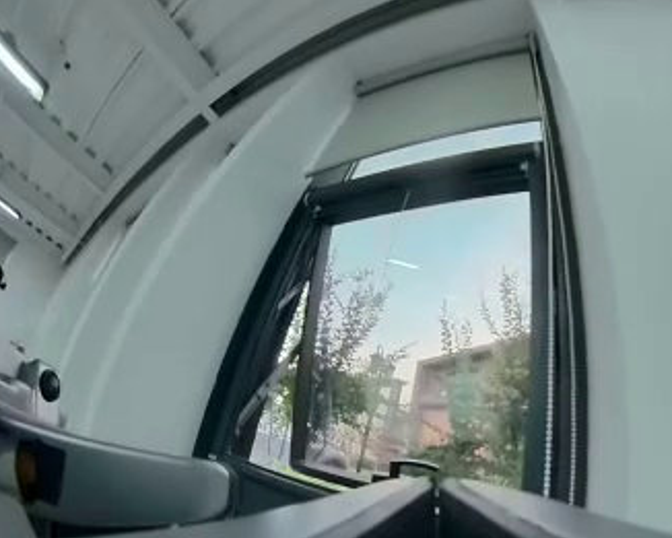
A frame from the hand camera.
How distant is the point at (520, 264) from the point at (398, 85)? (Unit: cm) approx 94.7 cm
Find the real distance, not the image one, between the point at (213, 87) and the point at (506, 54). (Unit: cm) approx 153.1 cm
Would the point at (569, 372) be more than 60 cm from the camera in this shot? no
Is distance camera to the point at (398, 85) smaller than 260 cm? yes
Report the depth difference of the point at (506, 54) with respect to the point at (446, 273). (Unit: cm) My estimate is 22.0 cm.
How far would I have to move to get from the point at (264, 155) to the point at (446, 273) in a straight line? (Unit: cm) About 61.5 cm apart.
